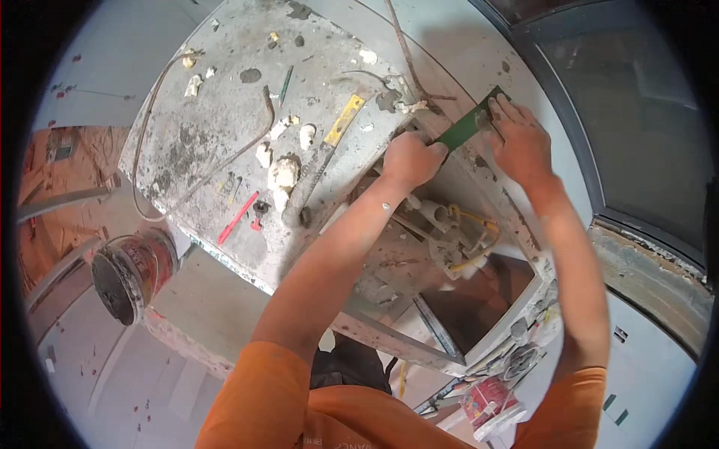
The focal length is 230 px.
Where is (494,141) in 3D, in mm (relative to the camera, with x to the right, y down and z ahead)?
(212, -158, 326)

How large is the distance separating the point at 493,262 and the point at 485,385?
0.79m

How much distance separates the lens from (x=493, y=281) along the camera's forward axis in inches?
52.06

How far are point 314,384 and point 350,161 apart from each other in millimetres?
575

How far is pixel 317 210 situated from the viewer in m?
0.44

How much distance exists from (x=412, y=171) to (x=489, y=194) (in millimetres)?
306

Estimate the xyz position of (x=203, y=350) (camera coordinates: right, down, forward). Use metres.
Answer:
(-1.290, 0.905, 1.263)

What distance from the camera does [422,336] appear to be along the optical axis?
137.2cm

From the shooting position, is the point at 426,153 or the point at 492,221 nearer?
the point at 426,153

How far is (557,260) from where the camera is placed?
9.65 inches

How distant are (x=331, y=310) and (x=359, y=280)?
1038mm

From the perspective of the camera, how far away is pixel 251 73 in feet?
1.05

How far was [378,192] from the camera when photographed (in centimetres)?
30.7

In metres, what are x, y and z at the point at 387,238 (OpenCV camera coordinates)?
(0.093, 0.021, 1.147)

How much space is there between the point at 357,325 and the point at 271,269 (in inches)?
10.12

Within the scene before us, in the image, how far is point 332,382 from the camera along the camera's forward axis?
0.54 metres

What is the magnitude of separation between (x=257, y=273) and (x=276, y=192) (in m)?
0.19

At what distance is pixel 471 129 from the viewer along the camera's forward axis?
33.8 centimetres

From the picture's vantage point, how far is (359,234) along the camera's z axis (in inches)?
11.59
